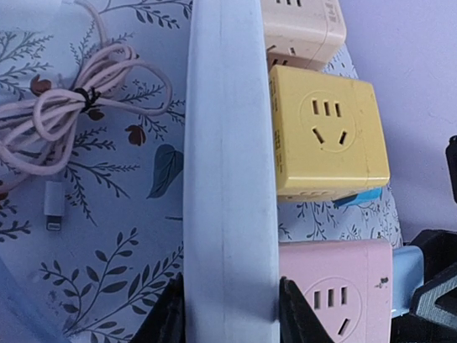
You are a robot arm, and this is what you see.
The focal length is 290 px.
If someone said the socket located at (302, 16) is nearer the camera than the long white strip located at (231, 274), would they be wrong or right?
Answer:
wrong
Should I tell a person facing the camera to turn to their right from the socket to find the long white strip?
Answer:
yes
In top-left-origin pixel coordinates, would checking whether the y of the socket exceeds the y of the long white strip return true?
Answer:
no
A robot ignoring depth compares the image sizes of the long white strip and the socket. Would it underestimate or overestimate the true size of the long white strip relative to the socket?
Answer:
overestimate
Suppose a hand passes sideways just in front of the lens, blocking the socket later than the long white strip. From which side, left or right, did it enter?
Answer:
left
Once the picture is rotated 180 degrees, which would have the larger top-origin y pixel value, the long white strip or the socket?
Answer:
the socket
